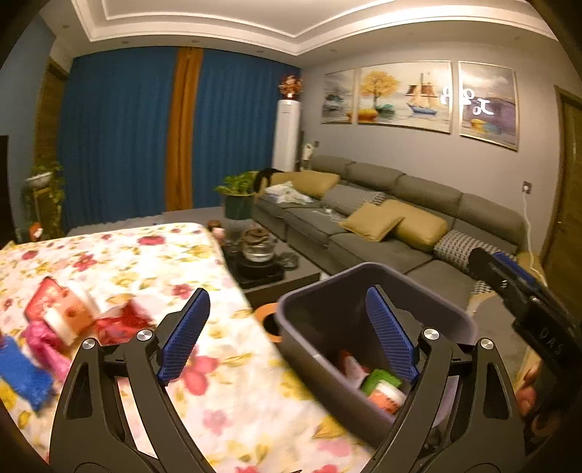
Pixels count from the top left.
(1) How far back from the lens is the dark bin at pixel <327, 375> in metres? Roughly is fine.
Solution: Estimated at 0.17m.
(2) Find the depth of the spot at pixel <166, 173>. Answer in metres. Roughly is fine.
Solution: Depth: 2.60m.
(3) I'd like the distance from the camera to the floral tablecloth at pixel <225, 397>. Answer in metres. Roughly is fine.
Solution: Looks like 0.17m.
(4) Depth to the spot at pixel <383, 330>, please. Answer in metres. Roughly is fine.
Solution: About 0.09m from the camera.
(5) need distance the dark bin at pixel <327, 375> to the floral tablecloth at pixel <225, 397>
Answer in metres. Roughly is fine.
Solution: My estimate is 0.11m.
